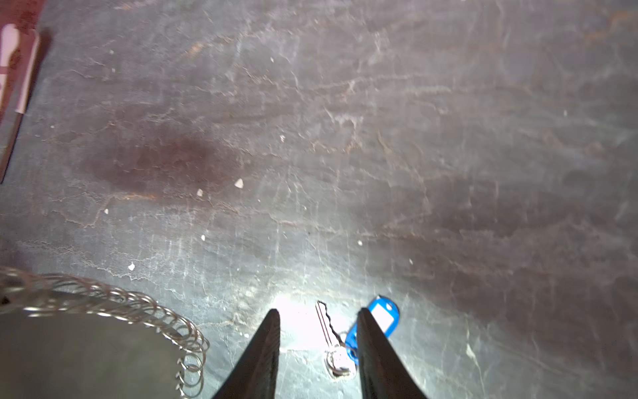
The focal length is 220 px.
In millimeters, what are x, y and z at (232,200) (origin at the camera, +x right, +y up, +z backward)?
(-81, -5, -219)

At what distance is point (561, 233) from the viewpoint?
14.1cm

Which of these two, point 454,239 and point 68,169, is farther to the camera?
point 68,169

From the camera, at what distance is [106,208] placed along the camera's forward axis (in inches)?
10.79

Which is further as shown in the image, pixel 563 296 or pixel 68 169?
pixel 68 169

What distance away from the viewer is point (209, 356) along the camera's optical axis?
0.204 meters

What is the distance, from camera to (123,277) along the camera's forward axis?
0.250 metres

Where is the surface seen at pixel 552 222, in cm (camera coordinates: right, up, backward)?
(15.2, -1.6, -14.3)

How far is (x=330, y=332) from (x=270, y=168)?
5.49 inches

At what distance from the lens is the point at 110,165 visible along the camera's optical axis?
0.282m

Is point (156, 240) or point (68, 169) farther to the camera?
point (68, 169)

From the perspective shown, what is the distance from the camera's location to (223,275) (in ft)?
0.693

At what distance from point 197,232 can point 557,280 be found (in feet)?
0.933

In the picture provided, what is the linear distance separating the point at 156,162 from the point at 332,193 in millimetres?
212

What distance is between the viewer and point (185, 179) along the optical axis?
0.791 ft

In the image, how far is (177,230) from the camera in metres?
0.235

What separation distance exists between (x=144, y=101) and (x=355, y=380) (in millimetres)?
358
